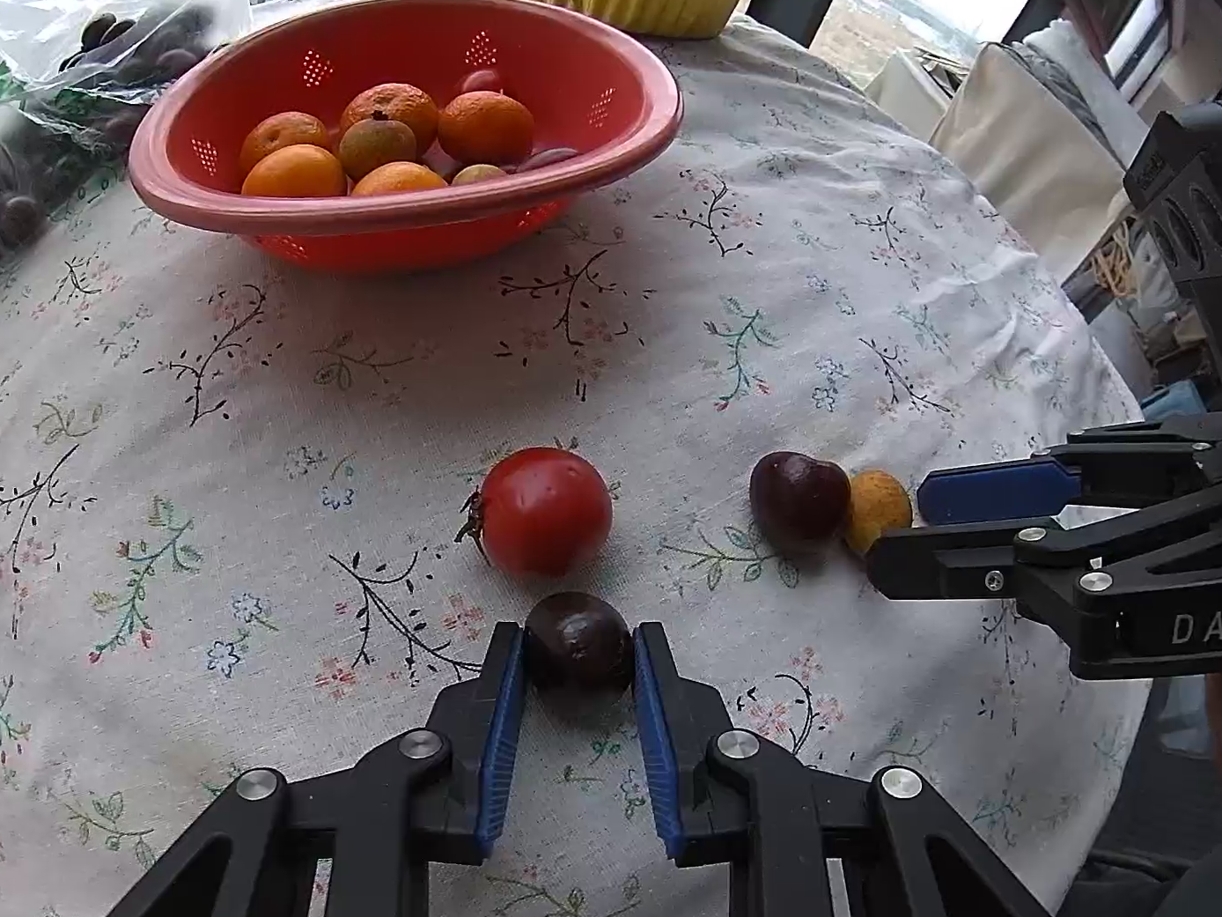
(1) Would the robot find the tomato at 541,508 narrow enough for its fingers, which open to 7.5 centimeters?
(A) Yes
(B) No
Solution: A
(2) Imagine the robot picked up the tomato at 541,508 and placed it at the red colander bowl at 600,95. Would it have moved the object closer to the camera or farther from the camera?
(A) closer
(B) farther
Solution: B
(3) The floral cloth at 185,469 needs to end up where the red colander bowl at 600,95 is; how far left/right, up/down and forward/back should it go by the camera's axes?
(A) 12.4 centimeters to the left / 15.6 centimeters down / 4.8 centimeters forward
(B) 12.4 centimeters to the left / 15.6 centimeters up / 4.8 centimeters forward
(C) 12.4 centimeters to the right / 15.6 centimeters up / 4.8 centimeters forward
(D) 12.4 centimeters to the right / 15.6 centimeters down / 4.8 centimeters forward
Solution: C
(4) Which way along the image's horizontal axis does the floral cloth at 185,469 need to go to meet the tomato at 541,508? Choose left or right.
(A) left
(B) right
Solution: B
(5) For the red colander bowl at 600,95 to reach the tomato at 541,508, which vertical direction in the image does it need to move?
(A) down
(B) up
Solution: A
